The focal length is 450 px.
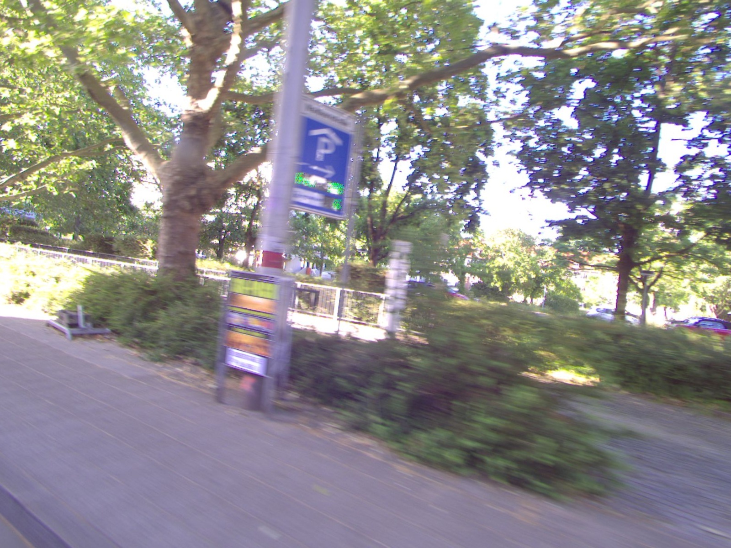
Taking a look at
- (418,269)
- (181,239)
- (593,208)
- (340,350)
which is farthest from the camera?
(593,208)

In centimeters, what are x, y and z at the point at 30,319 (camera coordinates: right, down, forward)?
(-561, 74, 778)

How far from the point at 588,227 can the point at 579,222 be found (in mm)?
458

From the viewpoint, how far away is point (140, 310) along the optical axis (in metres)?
6.62

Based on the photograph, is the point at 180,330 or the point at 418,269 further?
the point at 180,330

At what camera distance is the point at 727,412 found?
6.96m

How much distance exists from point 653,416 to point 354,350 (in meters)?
4.68

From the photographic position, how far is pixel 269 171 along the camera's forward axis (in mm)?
4298

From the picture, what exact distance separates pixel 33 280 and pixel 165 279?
159 inches

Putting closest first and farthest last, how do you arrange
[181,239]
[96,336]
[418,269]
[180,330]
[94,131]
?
[418,269], [180,330], [96,336], [181,239], [94,131]

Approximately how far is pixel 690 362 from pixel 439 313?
573cm

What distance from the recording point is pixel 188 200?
7466 millimetres

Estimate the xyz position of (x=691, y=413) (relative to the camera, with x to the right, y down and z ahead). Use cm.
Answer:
(514, 213, 687)

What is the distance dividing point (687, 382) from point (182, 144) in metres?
9.32

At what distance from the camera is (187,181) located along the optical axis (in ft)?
24.6

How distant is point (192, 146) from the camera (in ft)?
24.6

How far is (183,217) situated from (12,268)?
4.82m

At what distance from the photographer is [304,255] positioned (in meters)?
54.1

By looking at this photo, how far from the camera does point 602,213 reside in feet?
43.1

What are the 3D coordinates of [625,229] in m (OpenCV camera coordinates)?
(7.29, -1.21, 12.40)

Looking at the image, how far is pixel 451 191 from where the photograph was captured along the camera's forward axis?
35.5 ft

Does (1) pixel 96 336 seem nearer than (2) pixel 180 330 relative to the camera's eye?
No
